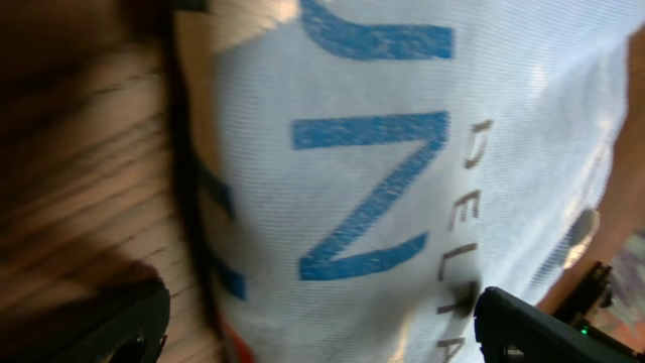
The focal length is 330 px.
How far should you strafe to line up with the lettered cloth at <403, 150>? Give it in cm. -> right: 1.6
